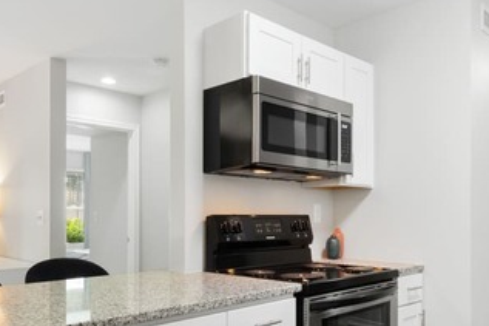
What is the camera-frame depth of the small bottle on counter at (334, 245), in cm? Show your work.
Edges: (336, 227), (336, 259)
True span across the line of sight ≈ 20.7 cm
Span in the image = 259 − 227 = 32 px
Focal length ≈ 500 px
Distance from the camera = focal length × true span / span in the image = 500 × 20.7 / 32 = 323.4 cm
